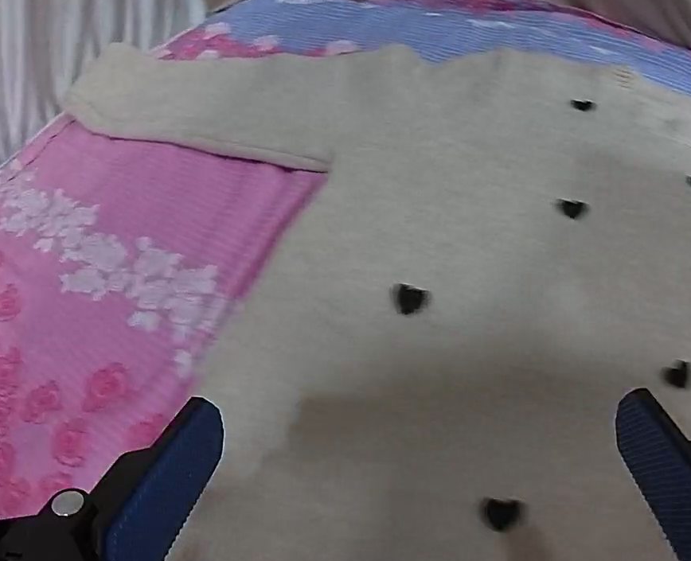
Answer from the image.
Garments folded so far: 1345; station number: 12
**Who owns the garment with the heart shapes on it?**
The photo doesn't show who owns it.

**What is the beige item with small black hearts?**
A long-sleeved sweater

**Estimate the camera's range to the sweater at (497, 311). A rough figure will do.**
The sweater at (497, 311) is at a depth of 26 centimeters.

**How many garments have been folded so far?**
So far, 1345 garments have been folded.

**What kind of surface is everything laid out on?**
A pink and blue floral cloth

